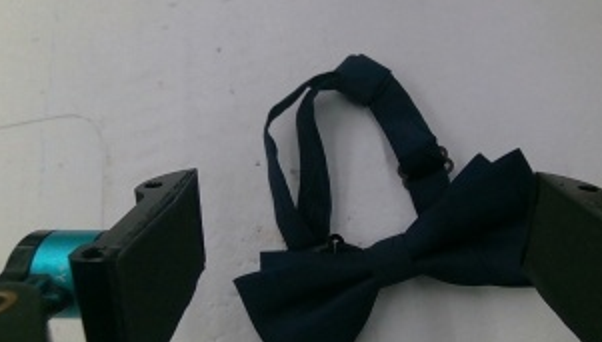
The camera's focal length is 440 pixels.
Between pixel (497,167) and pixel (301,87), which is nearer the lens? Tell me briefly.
Going with pixel (497,167).
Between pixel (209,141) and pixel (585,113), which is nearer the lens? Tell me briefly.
Going with pixel (585,113).
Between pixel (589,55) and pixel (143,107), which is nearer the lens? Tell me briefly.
Going with pixel (589,55).
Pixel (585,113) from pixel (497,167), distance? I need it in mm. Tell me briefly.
~58mm
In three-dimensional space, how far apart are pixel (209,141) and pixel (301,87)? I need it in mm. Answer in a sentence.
I get 53mm.
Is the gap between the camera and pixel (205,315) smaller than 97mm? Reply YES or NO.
NO
